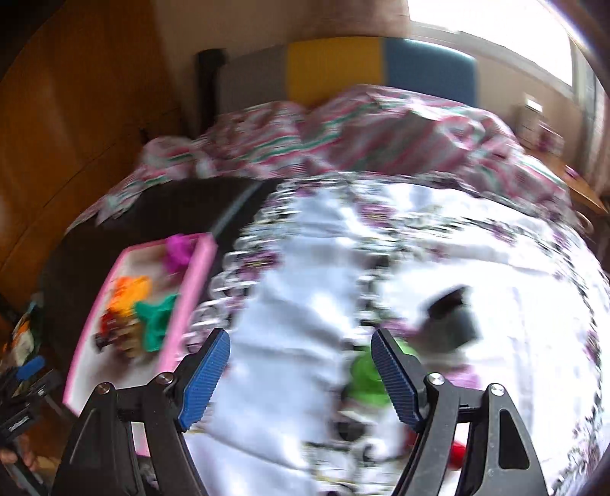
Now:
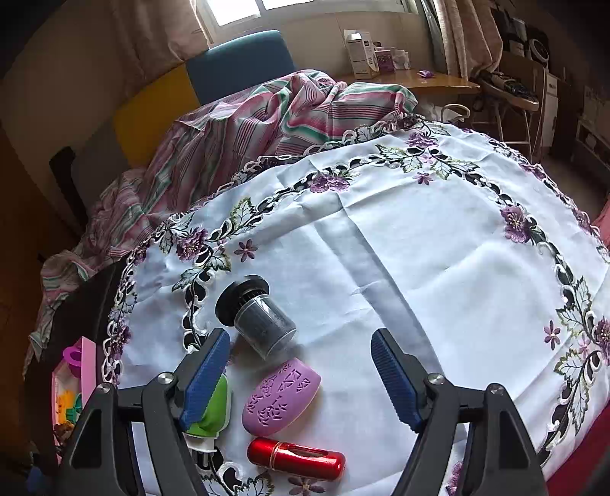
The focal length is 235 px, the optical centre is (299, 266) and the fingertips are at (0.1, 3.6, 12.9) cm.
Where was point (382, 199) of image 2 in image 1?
[533, 274]
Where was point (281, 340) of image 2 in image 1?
[460, 346]
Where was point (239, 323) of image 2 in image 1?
[447, 320]
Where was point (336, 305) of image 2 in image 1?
[494, 338]
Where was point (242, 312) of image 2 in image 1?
[455, 312]
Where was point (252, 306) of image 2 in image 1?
[468, 312]
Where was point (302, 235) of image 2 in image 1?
[482, 269]
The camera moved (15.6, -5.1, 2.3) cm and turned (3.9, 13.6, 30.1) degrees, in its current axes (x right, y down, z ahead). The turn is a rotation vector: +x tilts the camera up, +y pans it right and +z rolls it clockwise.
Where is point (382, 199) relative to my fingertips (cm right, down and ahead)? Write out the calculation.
In image 1: (533, 274)
Lens distortion: too large to triangulate
Depth ~ 27.8 cm
Right of the camera ~ 10.6 cm
Down from the camera ~ -8.5 cm
From the fingertips = (right, down, depth) - fingertips = (10.6, -8.5, 27.8) - (0.1, 3.6, 12.9) = (10.5, -12.1, 14.9) cm
Between the fingers? no
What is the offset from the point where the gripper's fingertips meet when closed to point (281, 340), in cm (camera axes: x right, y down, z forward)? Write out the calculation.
In image 1: (460, 346)
Lens distortion: too large to triangulate
Depth ~ 17.4 cm
Right of the camera ~ -1.4 cm
Down from the camera ~ 5.7 cm
From the fingertips = (right, down, depth) - fingertips = (-1.4, 5.7, 17.4) - (0.1, 3.6, 12.9) = (-1.5, 2.1, 4.5) cm
Between the fingers? no
